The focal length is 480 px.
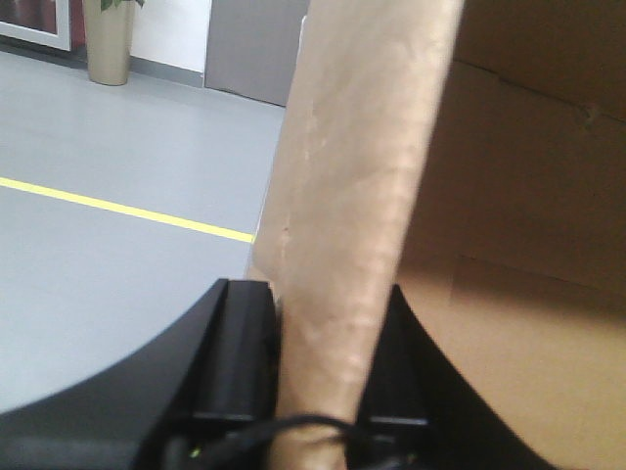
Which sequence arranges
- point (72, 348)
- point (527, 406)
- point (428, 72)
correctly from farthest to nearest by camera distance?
point (72, 348) > point (527, 406) > point (428, 72)

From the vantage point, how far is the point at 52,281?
1400 mm

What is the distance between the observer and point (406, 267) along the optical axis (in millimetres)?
363

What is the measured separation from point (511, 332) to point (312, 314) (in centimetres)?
30.1

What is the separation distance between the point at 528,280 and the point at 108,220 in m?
1.623

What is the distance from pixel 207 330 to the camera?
9.0 centimetres

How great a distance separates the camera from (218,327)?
0.096m

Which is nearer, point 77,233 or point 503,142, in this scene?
point 503,142

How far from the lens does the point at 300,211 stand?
12.6 cm

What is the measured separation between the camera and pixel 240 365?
8.6 centimetres

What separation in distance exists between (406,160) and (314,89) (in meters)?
0.073

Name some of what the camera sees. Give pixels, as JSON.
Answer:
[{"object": "tall beige planter", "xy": [110, 44]}]

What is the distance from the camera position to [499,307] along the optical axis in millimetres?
340

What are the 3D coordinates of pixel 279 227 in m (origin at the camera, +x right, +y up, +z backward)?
(-0.007, -0.004, -0.150)

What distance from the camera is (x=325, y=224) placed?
103 mm

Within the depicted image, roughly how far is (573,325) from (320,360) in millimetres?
337

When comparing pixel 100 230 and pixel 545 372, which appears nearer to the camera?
pixel 545 372

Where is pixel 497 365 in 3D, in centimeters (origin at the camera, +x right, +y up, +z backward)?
(14.0, -10.8, -34.7)
